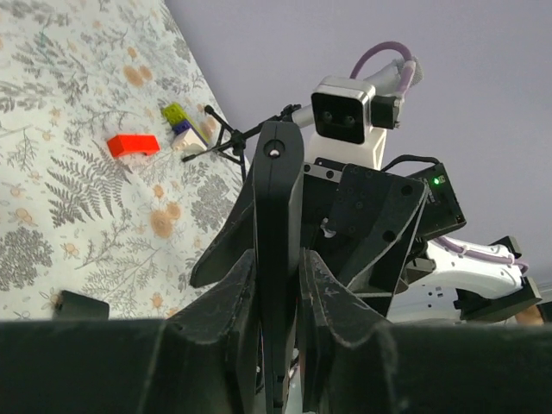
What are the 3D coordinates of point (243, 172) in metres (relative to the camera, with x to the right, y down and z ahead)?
(-0.068, -0.074, 0.790)

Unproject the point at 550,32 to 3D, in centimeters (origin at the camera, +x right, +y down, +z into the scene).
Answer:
(49.5, -31.5, 64.7)

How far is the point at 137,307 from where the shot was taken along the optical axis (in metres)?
0.47

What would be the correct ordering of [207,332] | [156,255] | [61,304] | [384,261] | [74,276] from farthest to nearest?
1. [156,255]
2. [74,276]
3. [61,304]
4. [384,261]
5. [207,332]

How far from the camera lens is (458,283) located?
44.8 centimetres

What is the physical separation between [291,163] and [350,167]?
174 mm

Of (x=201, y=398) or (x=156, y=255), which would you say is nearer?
(x=201, y=398)

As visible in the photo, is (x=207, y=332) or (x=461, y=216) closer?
(x=207, y=332)

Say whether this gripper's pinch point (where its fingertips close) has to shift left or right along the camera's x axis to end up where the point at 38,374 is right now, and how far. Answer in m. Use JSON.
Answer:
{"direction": "left", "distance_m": 0.023}

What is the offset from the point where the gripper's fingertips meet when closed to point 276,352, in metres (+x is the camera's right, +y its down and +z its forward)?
(-0.003, 0.029, -0.025)

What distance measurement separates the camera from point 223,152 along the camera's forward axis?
80.4cm

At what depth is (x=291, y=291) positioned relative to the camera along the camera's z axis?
0.12 meters

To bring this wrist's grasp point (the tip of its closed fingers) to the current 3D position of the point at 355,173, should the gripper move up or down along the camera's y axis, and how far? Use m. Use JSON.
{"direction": "up", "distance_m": 0.044}

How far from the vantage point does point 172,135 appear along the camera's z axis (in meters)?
0.67

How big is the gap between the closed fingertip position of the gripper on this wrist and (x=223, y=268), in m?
0.10

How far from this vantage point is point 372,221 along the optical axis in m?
0.25

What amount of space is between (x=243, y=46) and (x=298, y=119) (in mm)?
309

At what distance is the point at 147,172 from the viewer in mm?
580

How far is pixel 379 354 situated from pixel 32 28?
0.61m

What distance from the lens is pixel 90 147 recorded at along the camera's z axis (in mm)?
502

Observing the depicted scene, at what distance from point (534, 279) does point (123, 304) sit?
33.28 inches

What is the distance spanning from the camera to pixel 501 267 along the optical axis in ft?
1.50

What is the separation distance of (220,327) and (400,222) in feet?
0.59

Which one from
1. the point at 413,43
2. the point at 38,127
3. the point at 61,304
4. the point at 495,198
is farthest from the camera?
the point at 495,198

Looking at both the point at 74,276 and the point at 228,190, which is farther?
the point at 228,190

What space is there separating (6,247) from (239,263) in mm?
354

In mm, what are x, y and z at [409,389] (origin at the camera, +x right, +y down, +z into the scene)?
(11, 15, 30)
